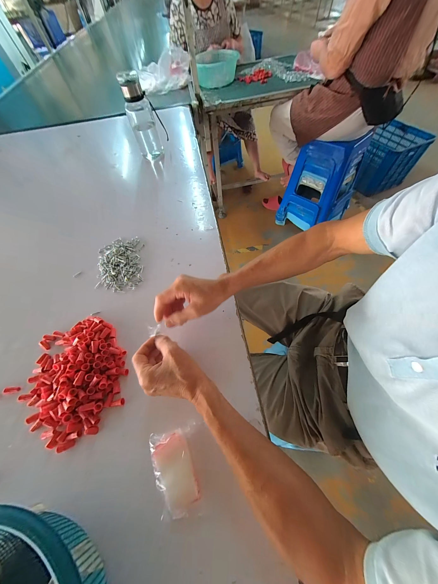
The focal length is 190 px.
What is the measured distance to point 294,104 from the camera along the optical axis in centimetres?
106.7

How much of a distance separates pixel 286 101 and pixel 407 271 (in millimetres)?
1382

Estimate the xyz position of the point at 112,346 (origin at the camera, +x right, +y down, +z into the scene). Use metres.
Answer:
(-0.213, 0.109, 0.379)

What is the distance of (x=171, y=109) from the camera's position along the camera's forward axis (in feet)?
3.40

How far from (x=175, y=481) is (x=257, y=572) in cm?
14.0

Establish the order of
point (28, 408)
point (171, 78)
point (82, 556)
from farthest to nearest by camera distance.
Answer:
point (171, 78), point (28, 408), point (82, 556)

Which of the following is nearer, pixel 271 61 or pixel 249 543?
pixel 249 543

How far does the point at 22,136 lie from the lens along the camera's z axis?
3.218 feet

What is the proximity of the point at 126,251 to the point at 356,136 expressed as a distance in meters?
1.35

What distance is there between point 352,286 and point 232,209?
1513mm

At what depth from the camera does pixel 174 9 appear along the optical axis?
3.922 ft

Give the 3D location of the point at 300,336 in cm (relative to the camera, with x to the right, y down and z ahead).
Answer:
(19.2, 10.5, 45.0)

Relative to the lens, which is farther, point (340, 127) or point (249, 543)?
point (340, 127)

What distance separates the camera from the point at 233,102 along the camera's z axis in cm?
104.1

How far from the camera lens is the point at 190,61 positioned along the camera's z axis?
38.04 inches

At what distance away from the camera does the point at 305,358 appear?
0.43 metres

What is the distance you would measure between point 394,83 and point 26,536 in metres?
1.63

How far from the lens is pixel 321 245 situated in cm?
34.7

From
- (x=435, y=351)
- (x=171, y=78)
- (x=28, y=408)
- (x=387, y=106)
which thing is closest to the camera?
(x=435, y=351)

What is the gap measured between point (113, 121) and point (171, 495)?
1.49 meters

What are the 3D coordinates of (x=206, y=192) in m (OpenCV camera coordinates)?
(-0.040, -0.324, 0.621)

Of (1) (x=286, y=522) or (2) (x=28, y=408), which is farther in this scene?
(2) (x=28, y=408)

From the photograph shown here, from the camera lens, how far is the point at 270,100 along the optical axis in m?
1.09
